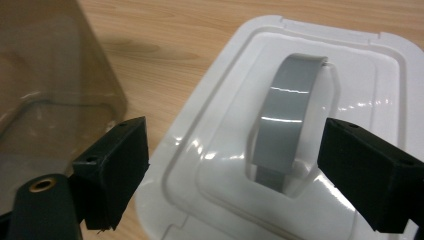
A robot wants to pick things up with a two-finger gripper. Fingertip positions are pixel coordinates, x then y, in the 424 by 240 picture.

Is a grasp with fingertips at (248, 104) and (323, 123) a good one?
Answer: Yes

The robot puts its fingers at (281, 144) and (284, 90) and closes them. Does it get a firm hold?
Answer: No

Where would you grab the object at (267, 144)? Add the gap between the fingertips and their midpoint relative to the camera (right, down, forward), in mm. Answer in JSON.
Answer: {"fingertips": [[252, 106], [317, 125]], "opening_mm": 47, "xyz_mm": [52, -3, 157]}

